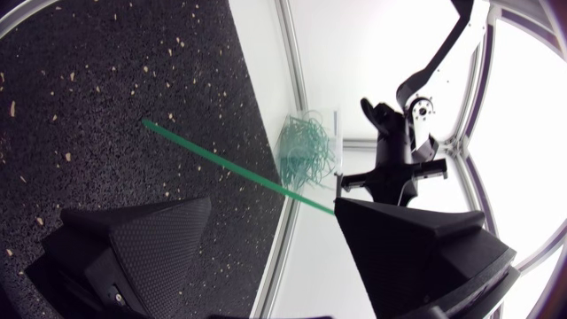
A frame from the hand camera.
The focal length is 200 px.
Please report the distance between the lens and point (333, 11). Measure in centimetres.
52.6
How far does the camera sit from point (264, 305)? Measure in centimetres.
43.9
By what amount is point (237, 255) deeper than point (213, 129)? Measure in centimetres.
6.0
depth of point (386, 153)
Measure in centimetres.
25.0
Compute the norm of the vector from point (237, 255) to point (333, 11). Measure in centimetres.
72.3
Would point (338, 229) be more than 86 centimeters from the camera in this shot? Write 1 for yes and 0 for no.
0
